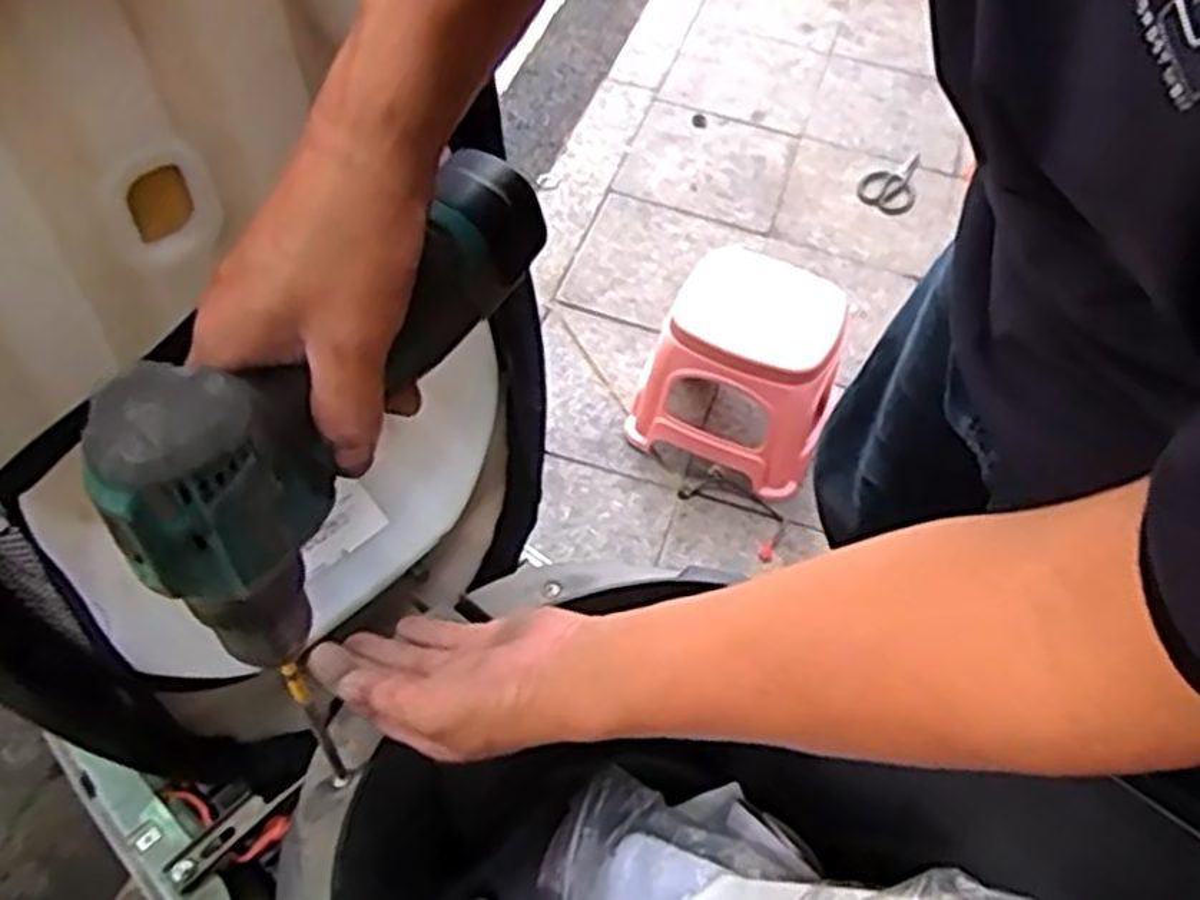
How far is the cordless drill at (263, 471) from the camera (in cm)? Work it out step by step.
Edges: (506, 162), (220, 645)
Actual span across the view ≈ 23.4 cm
Apparent span = √((506 - 220)² + (645 - 162)²) = 561 px
Focal length ≈ 1010 px
Depth = focal length × actual span / apparent span = 1010 × 23.4 / 561 = 42.1 cm
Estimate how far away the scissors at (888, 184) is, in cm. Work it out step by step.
Edges: (855, 192), (915, 192)
Actual span across the view ≈ 10.9 cm
Apparent span = 915 - 855 = 60 px
Depth = focal length × actual span / apparent span = 1010 × 10.9 / 60 = 183.5 cm
